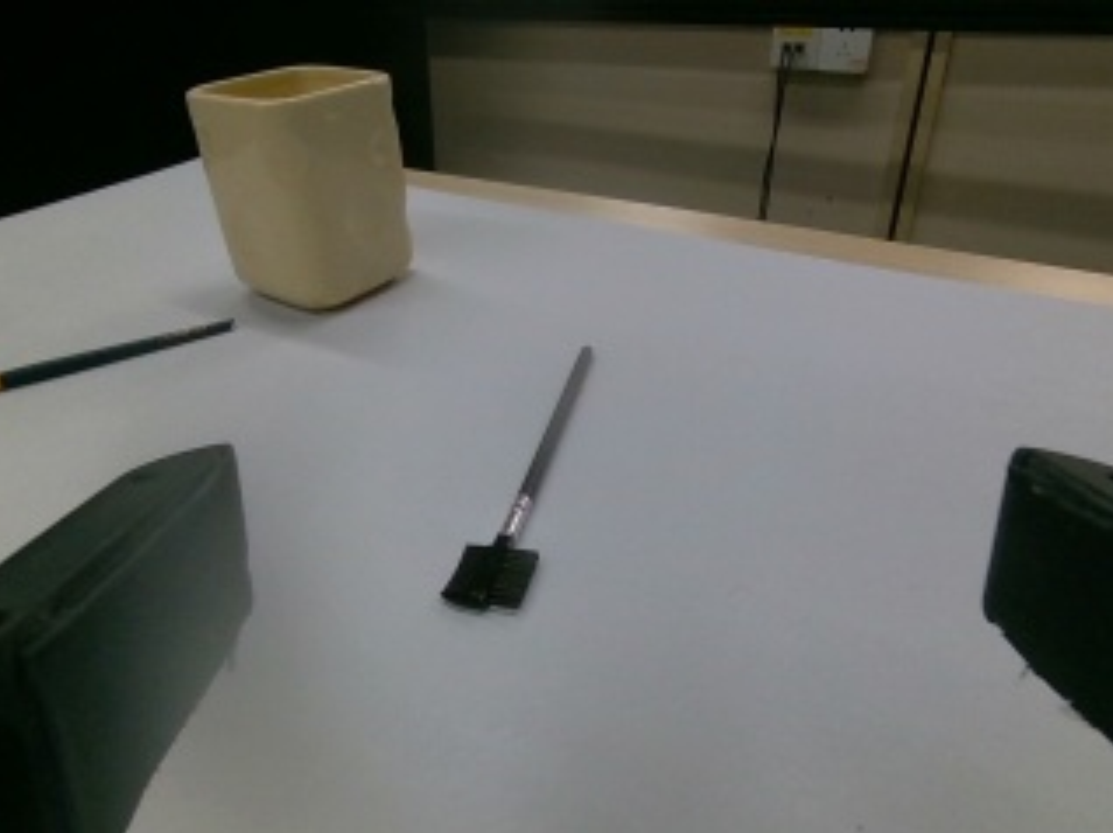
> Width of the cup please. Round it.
Approx. 0.10m
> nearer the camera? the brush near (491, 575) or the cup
The brush
